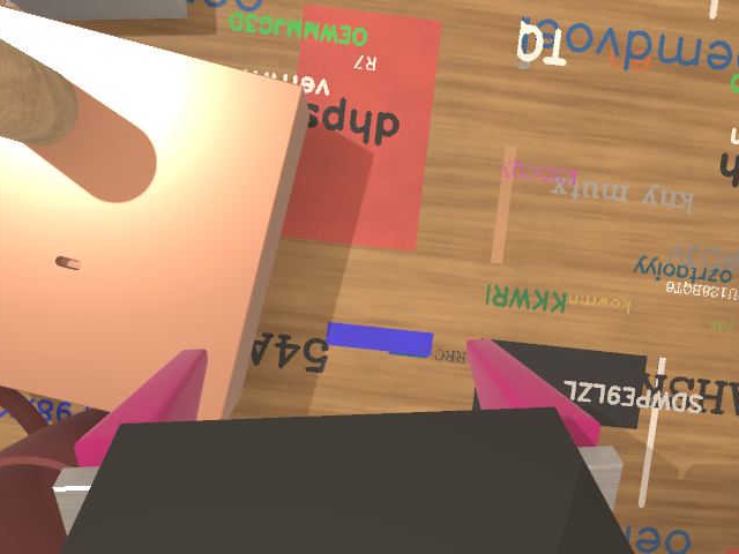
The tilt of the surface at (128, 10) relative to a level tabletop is 90 deg.
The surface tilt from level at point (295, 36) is 0 deg.
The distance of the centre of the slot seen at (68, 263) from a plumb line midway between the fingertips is 4.4 inches.
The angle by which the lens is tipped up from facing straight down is 5 deg.
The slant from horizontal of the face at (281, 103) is 0 deg.
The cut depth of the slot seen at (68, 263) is 0.2 inches.
